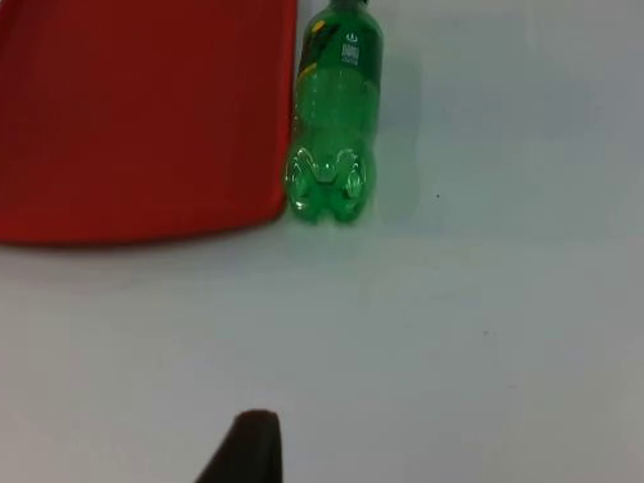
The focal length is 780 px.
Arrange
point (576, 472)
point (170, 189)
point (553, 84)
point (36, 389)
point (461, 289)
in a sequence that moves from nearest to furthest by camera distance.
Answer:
1. point (576, 472)
2. point (36, 389)
3. point (461, 289)
4. point (170, 189)
5. point (553, 84)

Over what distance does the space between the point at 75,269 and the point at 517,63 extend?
0.364 metres

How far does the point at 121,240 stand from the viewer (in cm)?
48.8

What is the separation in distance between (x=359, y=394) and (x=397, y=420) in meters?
0.025

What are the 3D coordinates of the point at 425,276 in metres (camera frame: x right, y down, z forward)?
(0.064, 0.022, 0.484)

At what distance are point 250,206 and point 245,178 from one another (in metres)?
0.039

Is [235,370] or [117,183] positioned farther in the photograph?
[117,183]

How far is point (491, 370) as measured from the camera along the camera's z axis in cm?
43.9

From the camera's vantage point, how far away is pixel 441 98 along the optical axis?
1.947 ft

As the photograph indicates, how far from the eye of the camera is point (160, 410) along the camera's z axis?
1.423ft

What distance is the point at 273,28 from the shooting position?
659 mm

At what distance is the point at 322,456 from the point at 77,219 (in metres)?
0.239

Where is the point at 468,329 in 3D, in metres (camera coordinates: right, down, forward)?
(0.085, 0.051, 0.458)

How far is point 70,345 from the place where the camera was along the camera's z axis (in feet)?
1.525

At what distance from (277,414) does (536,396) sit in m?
0.141

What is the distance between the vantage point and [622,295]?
18.43 inches

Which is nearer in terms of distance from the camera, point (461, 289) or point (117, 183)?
point (461, 289)

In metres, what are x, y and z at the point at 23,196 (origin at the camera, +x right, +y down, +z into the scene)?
(-0.207, -0.031, 0.546)

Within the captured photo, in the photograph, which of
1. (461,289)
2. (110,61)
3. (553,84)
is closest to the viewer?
(461,289)

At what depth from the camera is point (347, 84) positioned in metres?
0.522

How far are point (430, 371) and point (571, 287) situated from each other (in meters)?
0.104

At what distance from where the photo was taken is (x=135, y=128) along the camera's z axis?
1.926 ft
